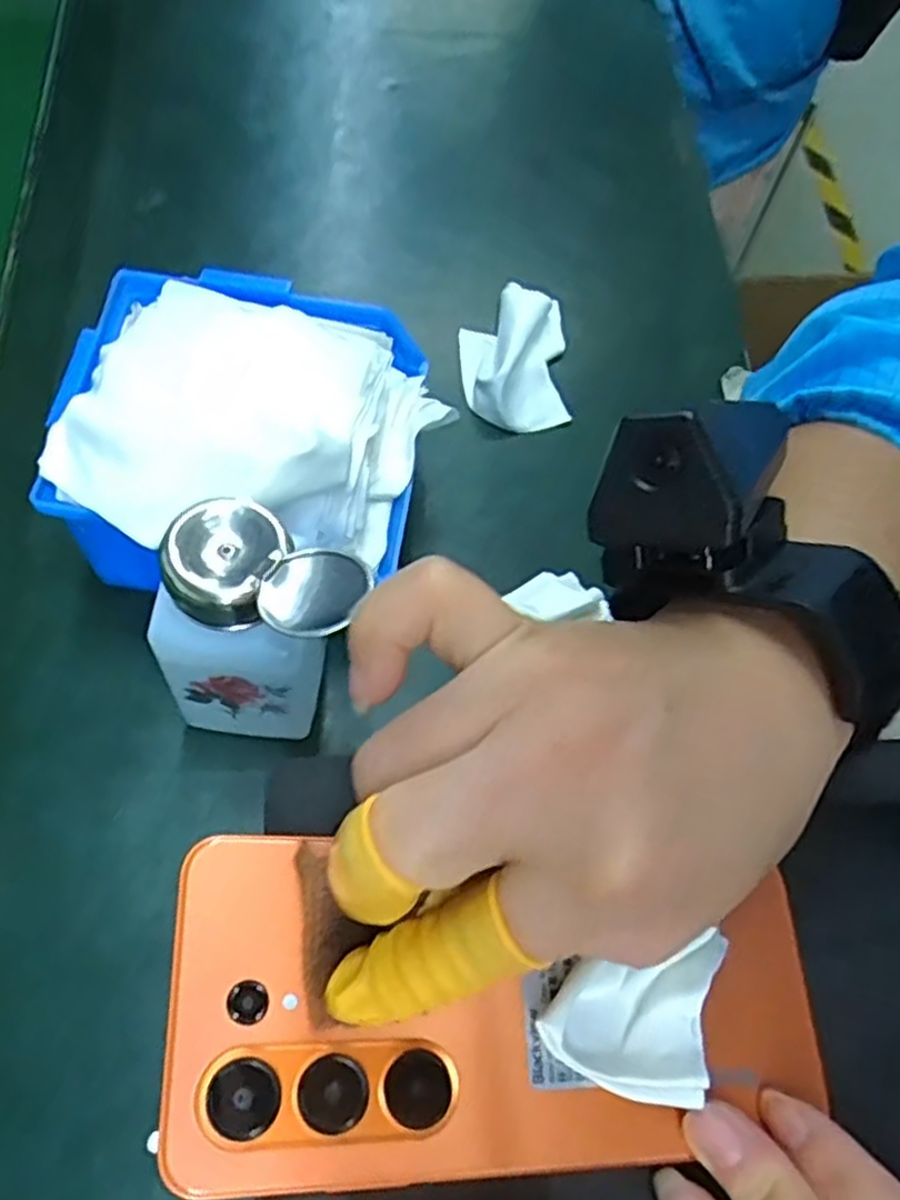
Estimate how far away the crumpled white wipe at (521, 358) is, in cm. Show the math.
Opposite edges: (514, 282), (514, 434)
Physical size ≈ 7.7 cm
Size in pixels = 434 − 282 = 152 px
Focal length ≈ 800 px
Distance from the camera = focal length × physical size ÷ size in pixels = 800 × 7.7 ÷ 152 = 40.5 cm
